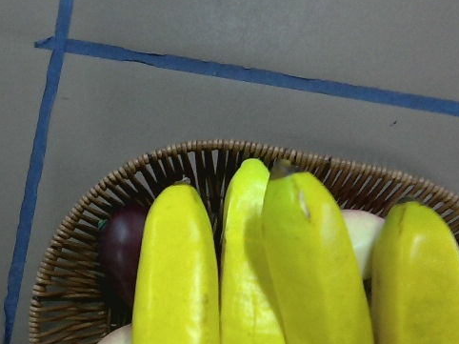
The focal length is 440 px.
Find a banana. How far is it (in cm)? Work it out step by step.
Location: (176, 311)
Edge pixels: (133, 313), (218, 313)
Size in the image = 218 - 133 = 85 px
Physical size: about 4.0 cm
Distance = focal length * physical size / size in the image = 440 * 4.0 / 85 = 20.7 cm
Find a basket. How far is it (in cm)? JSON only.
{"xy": [69, 314], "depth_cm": 28.4}
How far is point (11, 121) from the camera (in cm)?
31.4
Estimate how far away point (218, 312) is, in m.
0.216
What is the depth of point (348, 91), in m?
0.308
